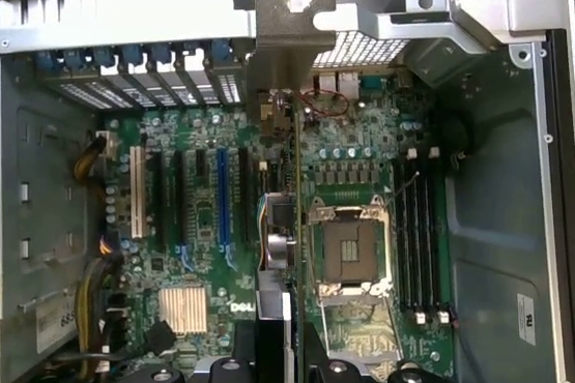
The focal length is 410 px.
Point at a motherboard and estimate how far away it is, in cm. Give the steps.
Location: (192, 172)
Edges: (121, 244), (445, 223)
Size in pixels = sqrt((445 - 121)**2 + (244 - 223)**2) = 325 px
Real size ~ 30.4 cm
Distance = focal length * real size / size in pixels = 410 * 30.4 / 325 = 38.4 cm
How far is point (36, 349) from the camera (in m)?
0.286
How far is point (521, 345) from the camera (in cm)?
27.1
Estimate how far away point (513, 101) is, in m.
0.259
